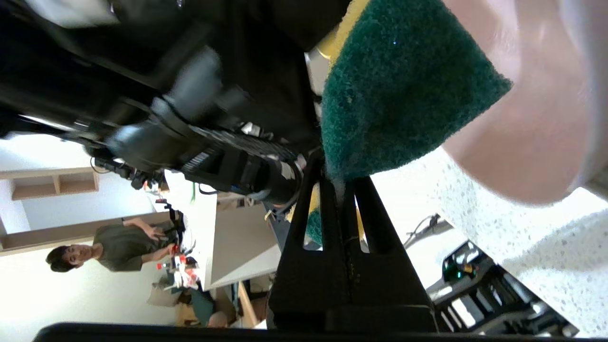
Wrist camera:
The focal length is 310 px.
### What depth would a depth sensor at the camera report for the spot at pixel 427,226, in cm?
107.1

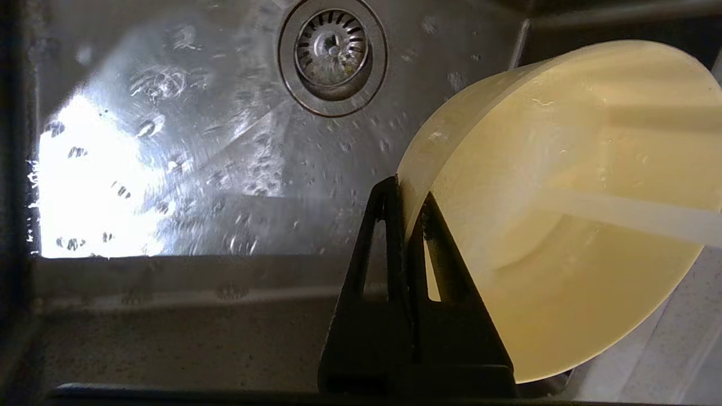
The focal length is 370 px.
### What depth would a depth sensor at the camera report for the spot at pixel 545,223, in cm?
17.9

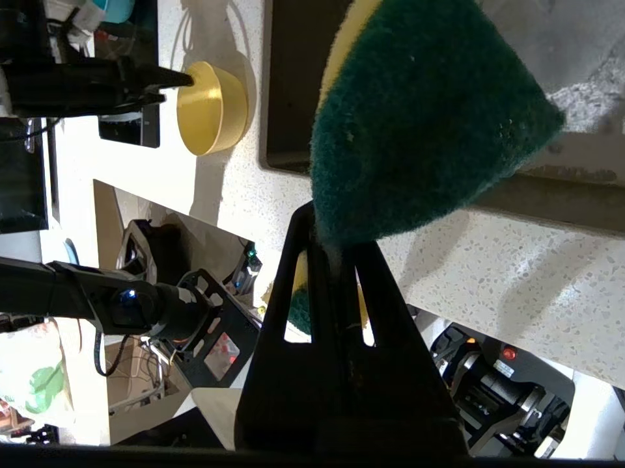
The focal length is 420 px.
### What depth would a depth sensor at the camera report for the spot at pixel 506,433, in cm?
98.4

